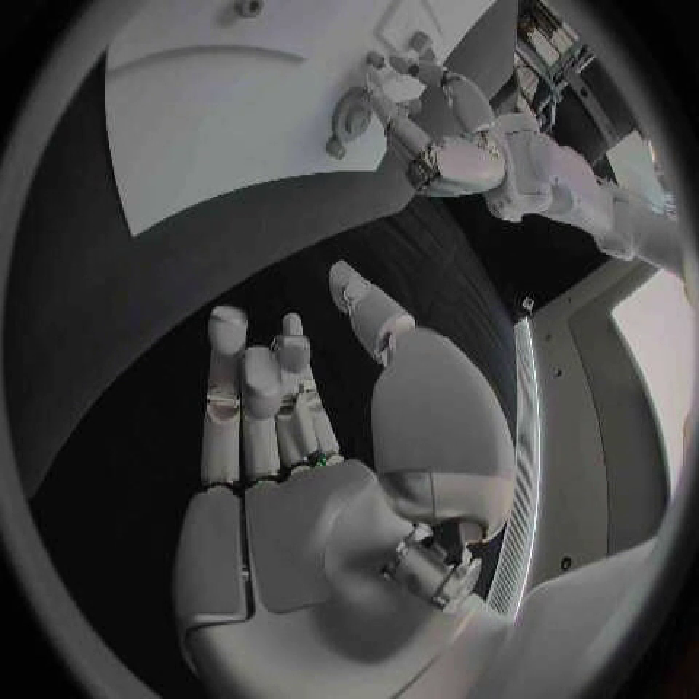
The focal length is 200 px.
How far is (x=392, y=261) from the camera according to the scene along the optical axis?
5.030ft

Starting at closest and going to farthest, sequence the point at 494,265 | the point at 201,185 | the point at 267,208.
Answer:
1. the point at 201,185
2. the point at 267,208
3. the point at 494,265

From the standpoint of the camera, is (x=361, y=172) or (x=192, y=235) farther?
(x=361, y=172)

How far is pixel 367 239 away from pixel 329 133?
53.45 inches

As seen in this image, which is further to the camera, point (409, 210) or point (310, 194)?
point (409, 210)

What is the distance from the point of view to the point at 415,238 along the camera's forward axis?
1.85 m

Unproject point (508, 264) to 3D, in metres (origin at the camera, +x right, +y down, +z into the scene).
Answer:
(2.987, -1.224, 2.700)

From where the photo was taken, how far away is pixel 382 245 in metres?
1.52

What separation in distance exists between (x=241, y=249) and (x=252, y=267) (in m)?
0.06

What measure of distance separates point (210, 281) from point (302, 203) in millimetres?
166

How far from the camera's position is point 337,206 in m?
0.36

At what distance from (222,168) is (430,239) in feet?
7.74

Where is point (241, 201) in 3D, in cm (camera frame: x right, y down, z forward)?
(-11.6, -13.3, 18.1)

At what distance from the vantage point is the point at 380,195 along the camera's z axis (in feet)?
1.55

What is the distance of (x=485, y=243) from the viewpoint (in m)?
2.73

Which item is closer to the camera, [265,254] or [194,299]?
[194,299]

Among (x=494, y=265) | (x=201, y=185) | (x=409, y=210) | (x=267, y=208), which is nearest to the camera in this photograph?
(x=201, y=185)

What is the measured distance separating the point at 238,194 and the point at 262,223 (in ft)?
0.22

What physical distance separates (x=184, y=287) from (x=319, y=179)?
0.742 ft

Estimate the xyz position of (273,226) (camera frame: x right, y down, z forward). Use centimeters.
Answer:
(-10.5, -14.5, 26.0)

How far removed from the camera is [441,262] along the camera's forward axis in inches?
79.25

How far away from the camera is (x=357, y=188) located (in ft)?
1.17

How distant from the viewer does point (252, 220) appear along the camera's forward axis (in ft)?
0.72
